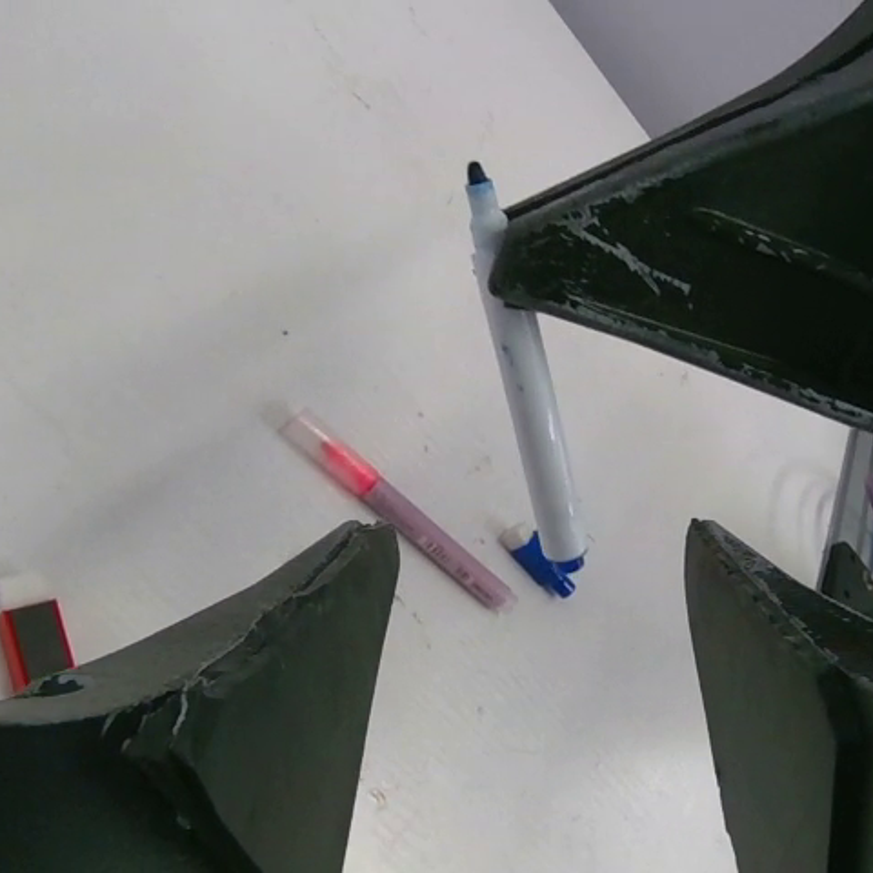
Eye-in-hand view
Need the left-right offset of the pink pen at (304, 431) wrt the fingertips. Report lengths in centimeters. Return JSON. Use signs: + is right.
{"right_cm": -9.1}
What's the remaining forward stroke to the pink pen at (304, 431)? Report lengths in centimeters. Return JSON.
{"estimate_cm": 11.6}
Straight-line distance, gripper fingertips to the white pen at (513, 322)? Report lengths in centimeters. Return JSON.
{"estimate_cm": 4.1}
